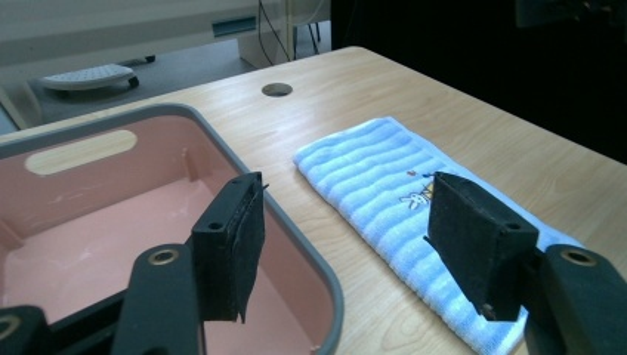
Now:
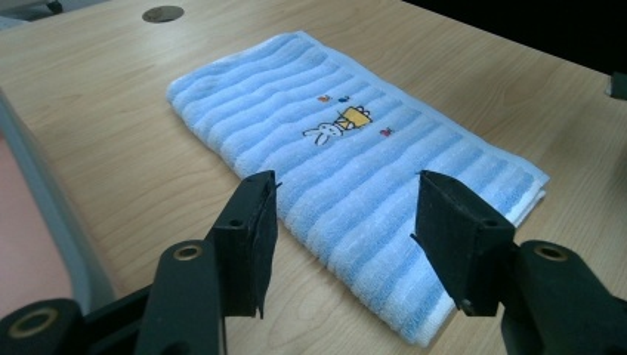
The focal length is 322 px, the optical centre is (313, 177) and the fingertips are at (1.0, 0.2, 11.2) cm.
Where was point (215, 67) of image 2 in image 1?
[329, 140]
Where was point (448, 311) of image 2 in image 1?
[517, 339]
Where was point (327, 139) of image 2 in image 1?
[418, 206]
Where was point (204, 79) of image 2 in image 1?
[323, 149]
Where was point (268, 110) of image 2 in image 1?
[372, 178]
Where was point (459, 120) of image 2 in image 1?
[517, 200]
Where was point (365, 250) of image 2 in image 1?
[453, 289]
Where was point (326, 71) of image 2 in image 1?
[411, 151]
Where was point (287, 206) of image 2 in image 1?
[393, 251]
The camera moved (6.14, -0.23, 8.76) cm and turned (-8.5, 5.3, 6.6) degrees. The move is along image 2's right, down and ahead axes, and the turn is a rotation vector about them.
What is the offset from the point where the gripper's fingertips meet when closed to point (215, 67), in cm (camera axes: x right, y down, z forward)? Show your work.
Match in image 1: (329, 140)
Lens distortion: small
Corrected for the turn = (329, 140) rotated by (8.5, -5.3, -6.6) degrees = (292, 91)
Parallax in x = 292 − 215 = 77 px
Pixels from centre = 292 − 313 = -21 px
Depth = (focal length × move right − pixels from centre × move ahead) / parallax = (322 × 6.14 − (-21) × 8.76) / 77 = (1977.08 − (-183.96)) / 77 = 2161.04 / 77 = 28.1 cm
Right of the camera ≈ -8.7 cm
Down from the camera ≈ -9.7 cm
From the fingertips = (right, down, depth) − fingertips = (-8.7, -9.7, 28.1) − (1.0, 0.2, 11.2) = (-9.7, -9.9, 16.9) cm
Between the fingers? no
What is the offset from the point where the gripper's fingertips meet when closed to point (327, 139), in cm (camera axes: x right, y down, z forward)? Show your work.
Match in image 1: (418, 206)
Lens distortion: small
Corrected for the turn = (418, 206) rotated by (8.5, -5.3, -6.6) degrees = (386, 148)
Parallax in x = 386 − 327 = 59 px
Pixels from centre = 386 − 313 = 73 px
Depth = (focal length × move right − pixels from centre × move ahead) / parallax = (322 × 6.14 − 73 × 8.76) / 59 = (1977.08 − 639.48) / 59 = 1337.6 / 59 = 22.7 cm
Right of the camera = (x − centre x) × depth / focal length = (327 − 313) × 22.7 / 322 = 1.0 cm
Down from the camera = (y − centre y) × depth / focal length = (139 − 177) × 22.7 / 322 = -2.7 cm
From the fingertips = (right, down, depth) − fingertips = (1.0, -2.7, 22.7) − (1.0, 0.2, 11.2) = (0.0, -2.9, 11.5) cm
Between the fingers? no
